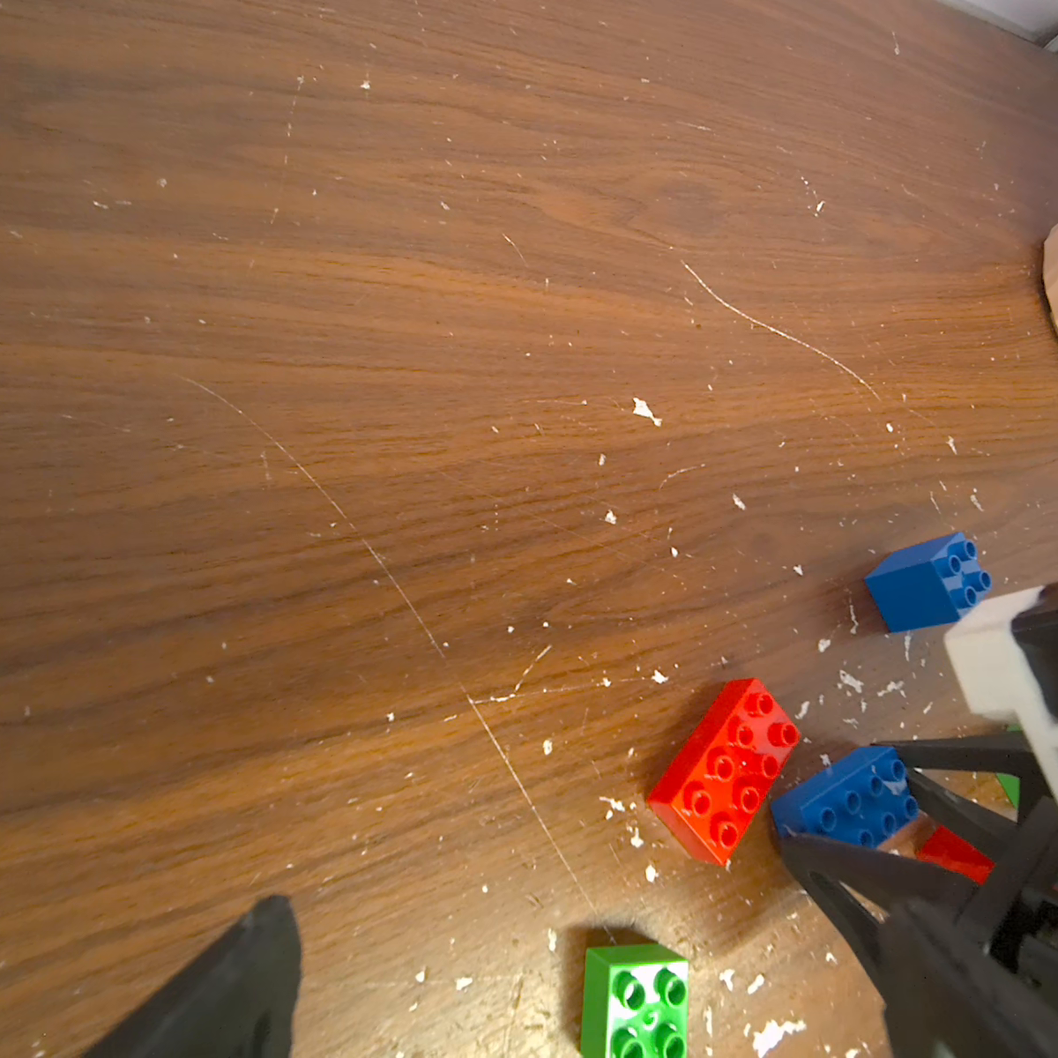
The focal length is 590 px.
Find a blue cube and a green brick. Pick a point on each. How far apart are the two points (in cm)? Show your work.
Blue cube: pixel (927, 585), depth ≈ 28.6 cm
Green brick: pixel (632, 975), depth ≈ 19.9 cm
Gap across the image ≈ 19.0 cm
Depth gap = 28.6 - 19.9 = 8.7 cm
Total distance = √(gap across the image² + depth gap²) = √(19.0² + 8.7²) = 20.9 cm
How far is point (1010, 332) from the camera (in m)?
0.432
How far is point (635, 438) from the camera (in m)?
0.268
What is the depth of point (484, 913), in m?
0.200
